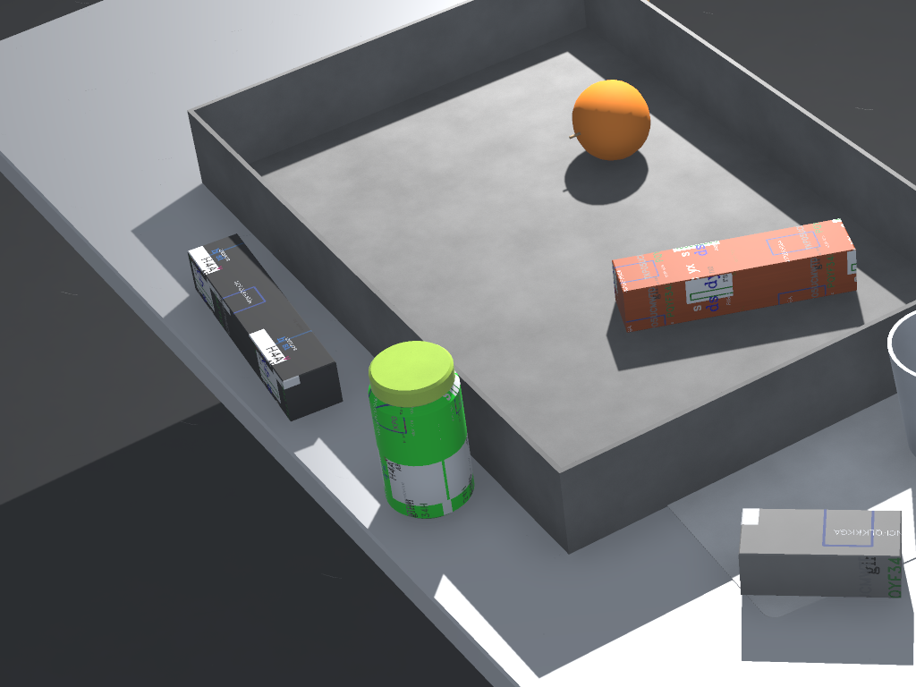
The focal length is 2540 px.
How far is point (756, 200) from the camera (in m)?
2.089
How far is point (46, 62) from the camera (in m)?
2.408
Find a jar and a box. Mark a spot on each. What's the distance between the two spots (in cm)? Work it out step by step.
Jar: at (420, 429), depth: about 176.8 cm
Box: at (734, 275), depth: about 195.0 cm
Offset across the image: about 26.4 cm
Depth offset = 195.0 - 176.8 = 18.2 cm
Distance = sqrt(offset across the image^2 + depth offset^2) = sqrt(26.4^2 + 18.2^2) = 32.1 cm
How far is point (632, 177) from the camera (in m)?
2.137
